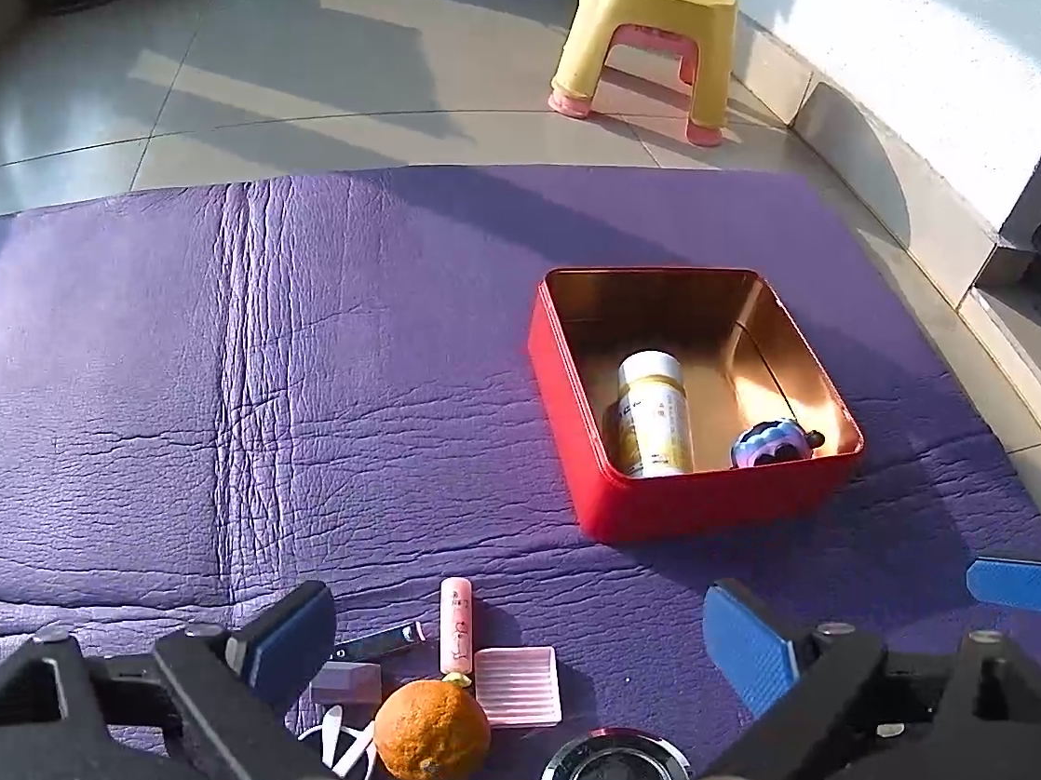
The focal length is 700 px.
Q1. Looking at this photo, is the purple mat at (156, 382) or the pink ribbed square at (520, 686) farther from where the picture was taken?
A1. purple mat

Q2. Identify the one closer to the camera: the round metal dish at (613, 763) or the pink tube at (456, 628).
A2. round metal dish

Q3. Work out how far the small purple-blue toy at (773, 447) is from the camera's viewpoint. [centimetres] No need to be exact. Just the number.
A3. 41

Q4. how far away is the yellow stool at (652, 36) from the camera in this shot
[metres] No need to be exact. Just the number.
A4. 0.74

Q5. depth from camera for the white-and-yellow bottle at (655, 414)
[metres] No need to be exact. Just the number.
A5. 0.42

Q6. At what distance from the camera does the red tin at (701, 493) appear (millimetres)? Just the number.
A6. 393

